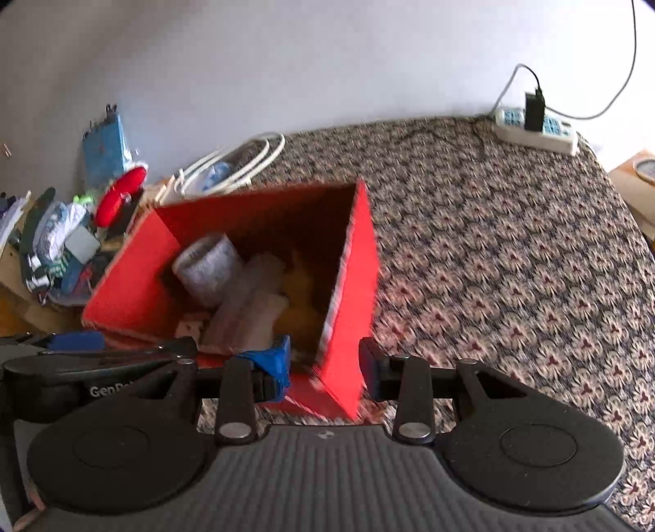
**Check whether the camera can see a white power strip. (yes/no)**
Yes.

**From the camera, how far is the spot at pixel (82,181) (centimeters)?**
Approximately 85.1 centimeters.

